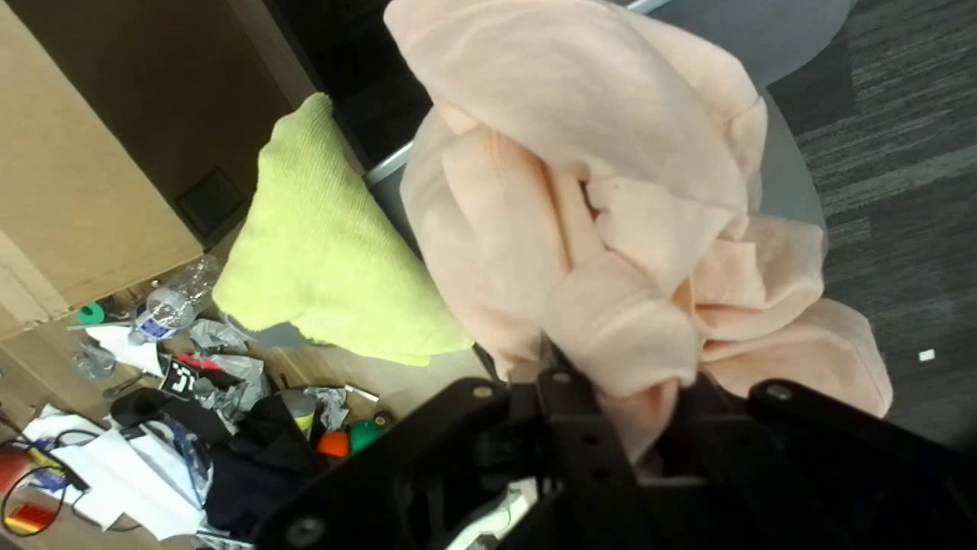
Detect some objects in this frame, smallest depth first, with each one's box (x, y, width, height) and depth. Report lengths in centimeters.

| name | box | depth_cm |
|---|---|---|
| yellow-green cloth | [213, 94, 259, 271] | 30.6 |
| cardboard box | [0, 0, 288, 338] | 42.2 |
| clear plastic bottle | [129, 254, 93, 91] | 79.6 |
| green tape roll | [76, 302, 30, 23] | 81.8 |
| black cloth | [205, 395, 124, 145] | 86.0 |
| white paper | [85, 325, 78, 53] | 86.0 |
| orange ball | [317, 431, 33, 27] | 90.7 |
| white paper | [129, 432, 71, 77] | 96.4 |
| white paper | [24, 405, 81, 39] | 100.1 |
| white paper | [53, 430, 152, 110] | 102.6 |

